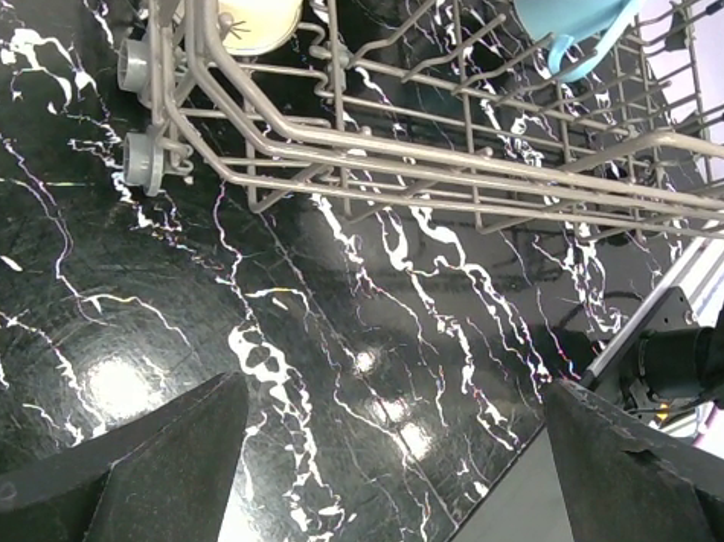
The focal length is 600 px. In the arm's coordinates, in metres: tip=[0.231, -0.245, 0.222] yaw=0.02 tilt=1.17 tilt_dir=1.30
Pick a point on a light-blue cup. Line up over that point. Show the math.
Light-blue cup: pixel (572, 19)
Where the gripper would land: (174, 415)
Offset right in the image ≈ 0.246 m
Offset up in the image ≈ 0.308 m
Image right, in the arm's axes = (cos(yaw), sin(yaw)) = (cos(0.02), sin(0.02)) = (1.000, 0.020)
Image up, in the arm's axes = (-sin(yaw), cos(yaw)) = (-0.020, 1.000)
Move = offset right × image right + offset up × image up = 0.246 × (1.000, 0.020) + 0.308 × (-0.020, 1.000) = (0.240, 0.313) m
Target = tip + move = (0.231, -0.245) + (0.240, 0.313) = (0.471, 0.068) m
Length of the move = √(0.240² + 0.313²) = 0.394 m
Lined up before the move (within 0.02 m)? 0.394 ≥ 0.02, so no
